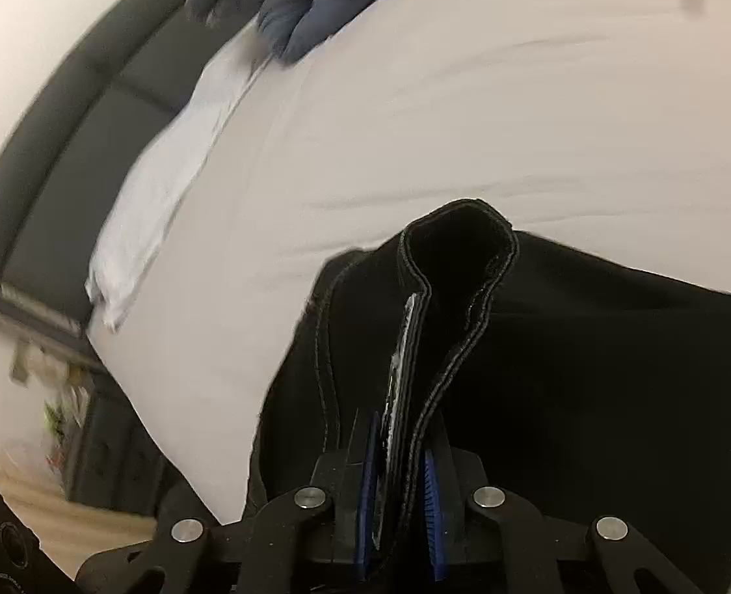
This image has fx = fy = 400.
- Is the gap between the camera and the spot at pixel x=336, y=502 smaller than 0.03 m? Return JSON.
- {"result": false}
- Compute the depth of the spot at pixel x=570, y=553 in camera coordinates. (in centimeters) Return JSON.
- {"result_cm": 6.0}
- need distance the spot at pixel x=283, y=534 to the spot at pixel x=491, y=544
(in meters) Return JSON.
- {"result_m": 0.042}
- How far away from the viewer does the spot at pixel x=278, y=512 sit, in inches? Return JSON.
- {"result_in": 3.0}
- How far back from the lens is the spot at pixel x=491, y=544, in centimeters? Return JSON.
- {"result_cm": 6.6}
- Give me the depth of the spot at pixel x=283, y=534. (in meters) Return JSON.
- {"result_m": 0.069}
